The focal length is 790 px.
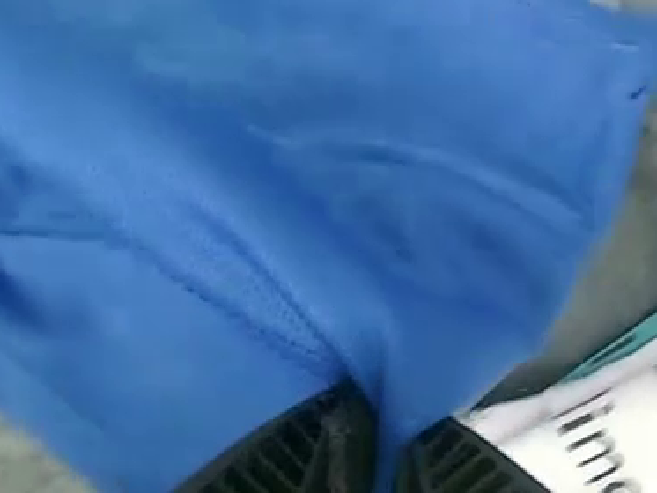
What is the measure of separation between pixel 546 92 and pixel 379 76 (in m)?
0.047

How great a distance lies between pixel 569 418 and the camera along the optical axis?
22.5 cm

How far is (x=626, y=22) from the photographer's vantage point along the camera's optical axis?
229mm

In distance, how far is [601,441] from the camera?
22.4 cm

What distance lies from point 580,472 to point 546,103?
110mm

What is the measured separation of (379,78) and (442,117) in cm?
2.0

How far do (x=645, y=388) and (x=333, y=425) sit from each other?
0.134m

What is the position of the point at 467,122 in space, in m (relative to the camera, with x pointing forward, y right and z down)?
(0.218, 0.038, -0.034)

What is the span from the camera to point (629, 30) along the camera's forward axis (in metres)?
0.227

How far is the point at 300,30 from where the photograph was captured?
22.4cm

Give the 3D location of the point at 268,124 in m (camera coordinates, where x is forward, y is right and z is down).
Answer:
(0.218, -0.016, -0.033)

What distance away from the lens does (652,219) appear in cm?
25.7

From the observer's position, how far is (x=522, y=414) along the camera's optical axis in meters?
0.235

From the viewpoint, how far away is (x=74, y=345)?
227mm

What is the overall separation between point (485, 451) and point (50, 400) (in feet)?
0.511

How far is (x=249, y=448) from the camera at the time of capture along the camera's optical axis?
0.377 feet

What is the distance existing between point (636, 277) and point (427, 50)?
108 millimetres

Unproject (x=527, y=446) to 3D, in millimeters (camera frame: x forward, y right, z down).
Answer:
(227, 58, 59)
